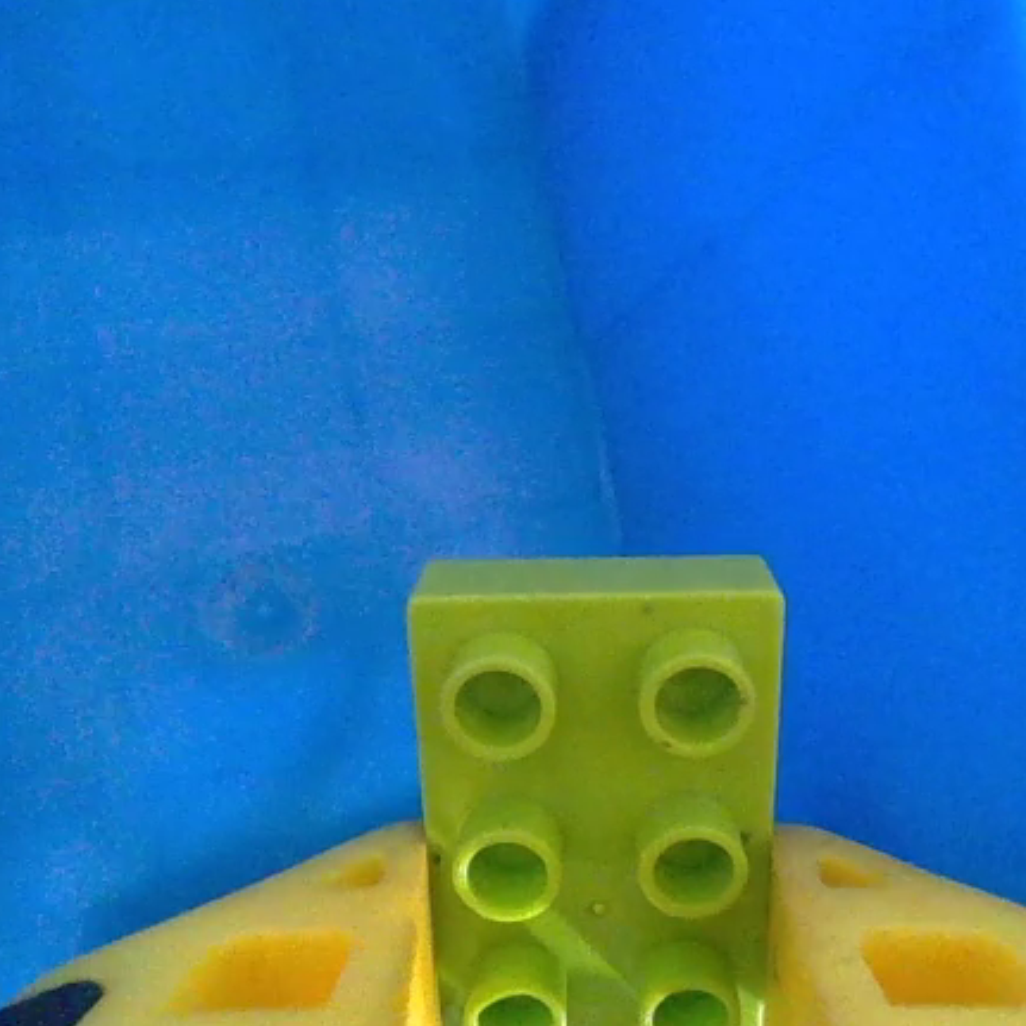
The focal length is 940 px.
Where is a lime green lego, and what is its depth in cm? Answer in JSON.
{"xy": [598, 691], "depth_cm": 7.9}
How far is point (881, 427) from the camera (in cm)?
10.3
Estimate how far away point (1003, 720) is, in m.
0.093
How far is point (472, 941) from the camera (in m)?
0.084
